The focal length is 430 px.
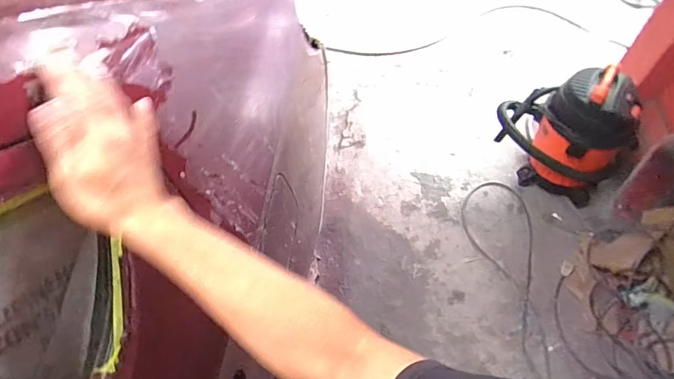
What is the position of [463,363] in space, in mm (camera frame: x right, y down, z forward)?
(396, 544, 1334)

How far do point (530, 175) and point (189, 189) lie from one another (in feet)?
4.616

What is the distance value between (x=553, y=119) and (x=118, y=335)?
4.644 feet

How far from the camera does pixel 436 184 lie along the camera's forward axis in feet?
5.809

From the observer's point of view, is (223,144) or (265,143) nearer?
(223,144)

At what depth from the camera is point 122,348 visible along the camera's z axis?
17.84 inches

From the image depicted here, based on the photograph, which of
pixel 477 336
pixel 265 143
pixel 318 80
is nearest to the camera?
pixel 265 143

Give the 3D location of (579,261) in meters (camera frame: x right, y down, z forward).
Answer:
(0.782, 0.232, 1.374)

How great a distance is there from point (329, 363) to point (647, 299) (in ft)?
3.926

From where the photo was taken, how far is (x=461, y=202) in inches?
66.31

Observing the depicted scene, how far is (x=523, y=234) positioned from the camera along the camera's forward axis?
61.26 inches

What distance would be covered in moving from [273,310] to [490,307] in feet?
3.946

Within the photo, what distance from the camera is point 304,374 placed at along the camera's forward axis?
0.372 meters

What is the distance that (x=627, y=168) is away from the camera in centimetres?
141.7

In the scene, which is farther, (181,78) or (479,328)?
(479,328)

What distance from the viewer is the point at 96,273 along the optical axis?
0.453 meters

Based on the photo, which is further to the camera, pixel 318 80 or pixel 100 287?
pixel 318 80

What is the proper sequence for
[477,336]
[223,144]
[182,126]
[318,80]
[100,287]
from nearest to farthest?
[100,287], [182,126], [223,144], [318,80], [477,336]

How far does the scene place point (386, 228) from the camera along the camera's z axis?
168.0 cm

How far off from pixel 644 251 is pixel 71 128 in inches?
54.25

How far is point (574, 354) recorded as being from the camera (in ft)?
4.110

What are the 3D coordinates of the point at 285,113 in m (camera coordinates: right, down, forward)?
(-0.100, -0.149, 0.828)

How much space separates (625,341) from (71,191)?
1.390 meters
